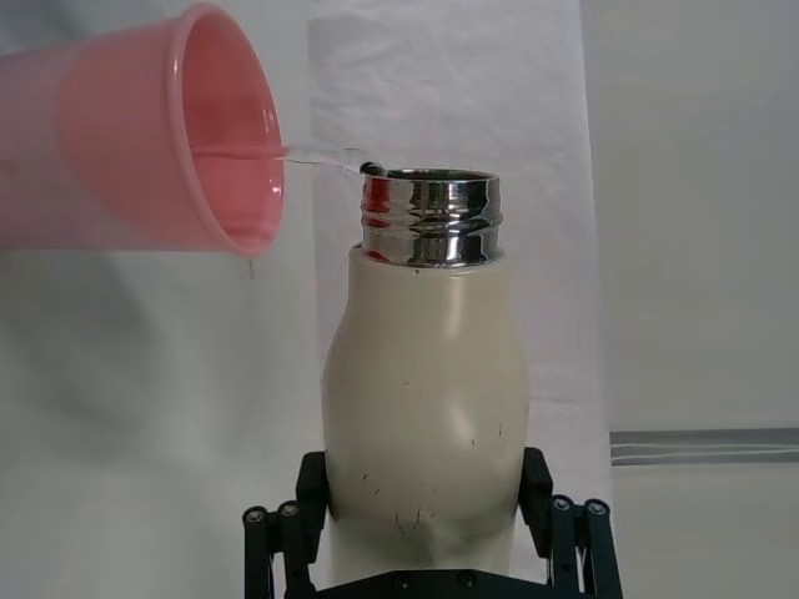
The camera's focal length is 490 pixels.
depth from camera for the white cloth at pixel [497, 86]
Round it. Depth: 58 centimeters.
